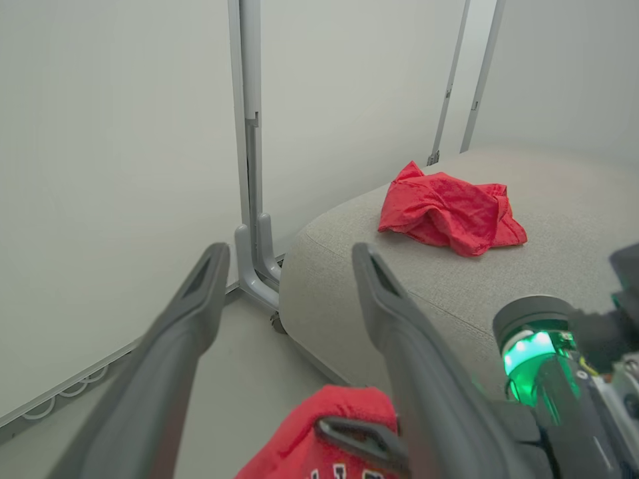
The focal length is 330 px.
The spot at pixel (349, 436) lies at roughly 12.7 cm from the camera.
Taking depth into account, the spot at pixel (30, 336) and the spot at pixel (349, 436) are 63.1 cm apart.
As for the spot at pixel (265, 90) and the spot at pixel (30, 336), the farther away is the spot at pixel (265, 90).
Between the spot at pixel (360, 146) and the spot at pixel (24, 177), the more distant from the lens is the spot at pixel (360, 146).
